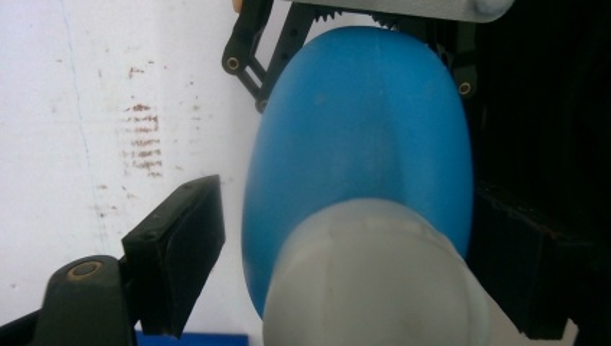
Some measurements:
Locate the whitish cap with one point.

x=375, y=281

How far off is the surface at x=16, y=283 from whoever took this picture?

It's 34.7cm away.

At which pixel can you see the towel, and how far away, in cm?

I'd need a view that shows the towel, and this one doesn't.

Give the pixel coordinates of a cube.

The camera can't see the cube from here.

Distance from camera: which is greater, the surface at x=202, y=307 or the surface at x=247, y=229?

Looks like the surface at x=202, y=307.

